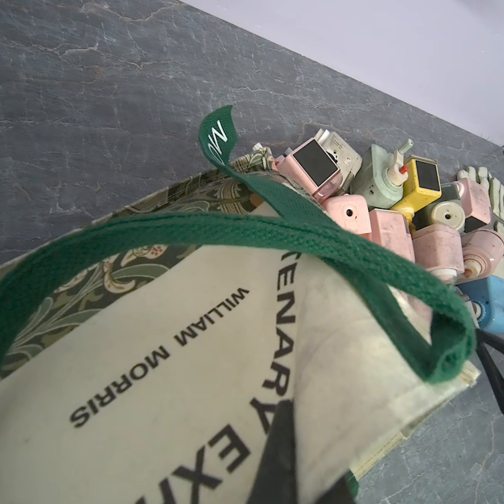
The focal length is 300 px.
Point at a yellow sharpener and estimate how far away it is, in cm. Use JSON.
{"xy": [424, 177], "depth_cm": 41.7}
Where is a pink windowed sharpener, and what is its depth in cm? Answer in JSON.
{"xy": [391, 235], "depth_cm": 37.7}
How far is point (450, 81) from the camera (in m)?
0.603
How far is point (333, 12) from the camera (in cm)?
46.3
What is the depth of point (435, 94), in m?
0.628
